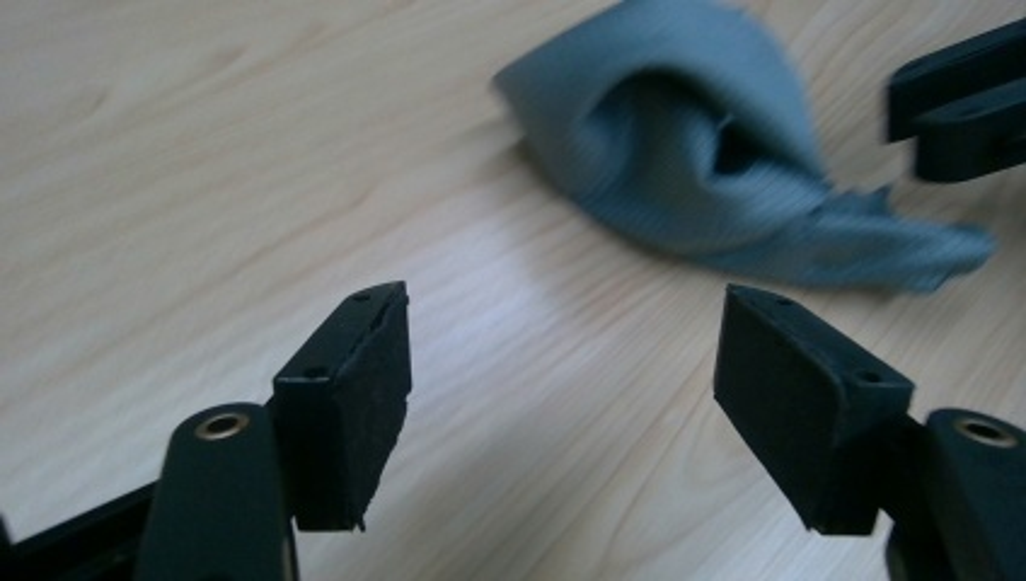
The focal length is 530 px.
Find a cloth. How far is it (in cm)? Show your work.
Location: (712, 158)
Edge pixels: (663, 252), (805, 97)
Size in the image = sqrt((805 - 663)^2 + (252 - 97)^2) = 210 px
Actual size: about 6.6 cm
Distance from the camera = focal length * actual size / size in the image = 530 * 6.6 / 210 = 16.7 cm
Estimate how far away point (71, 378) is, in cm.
13.1
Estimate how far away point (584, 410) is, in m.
0.14
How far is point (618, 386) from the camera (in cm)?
14.6
